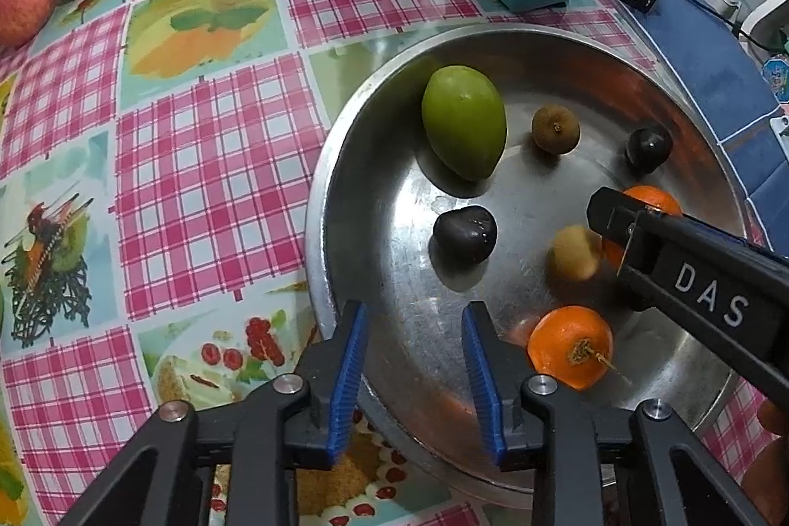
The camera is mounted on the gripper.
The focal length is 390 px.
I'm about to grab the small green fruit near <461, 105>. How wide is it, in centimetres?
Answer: 4 centimetres.
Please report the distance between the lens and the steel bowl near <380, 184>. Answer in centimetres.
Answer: 17 centimetres.
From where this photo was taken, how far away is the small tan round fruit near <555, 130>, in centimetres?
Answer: 18 centimetres.
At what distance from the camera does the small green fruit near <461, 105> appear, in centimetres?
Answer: 16 centimetres.
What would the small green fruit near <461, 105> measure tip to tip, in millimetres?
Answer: 53 millimetres.
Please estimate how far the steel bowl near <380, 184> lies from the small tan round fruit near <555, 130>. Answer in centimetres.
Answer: 9 centimetres.
